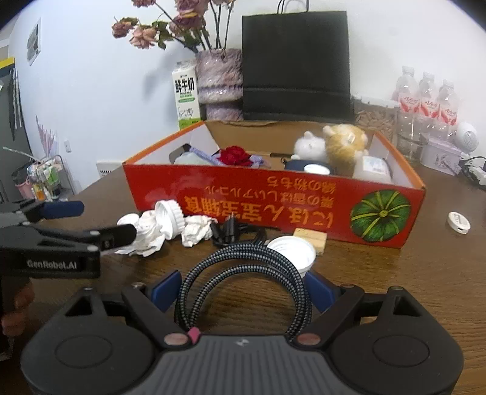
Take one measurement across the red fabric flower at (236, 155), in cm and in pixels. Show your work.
Actual size ≈ 4.6 cm
Opposite edges: (220, 154), (250, 157)
Apparent size = √((250 − 220)² + (157 − 154)²) = 30 px
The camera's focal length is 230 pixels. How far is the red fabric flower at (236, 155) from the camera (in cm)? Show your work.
Distance from the camera = focal length × actual size / apparent size = 230 × 4.6 / 30 = 35.3 cm
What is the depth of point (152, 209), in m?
0.273
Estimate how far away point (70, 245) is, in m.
0.106
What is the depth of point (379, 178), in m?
0.186
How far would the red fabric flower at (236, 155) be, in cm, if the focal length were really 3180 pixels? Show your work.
Distance from the camera = focal length × actual size / apparent size = 3180 × 4.6 / 30 = 487.6 cm
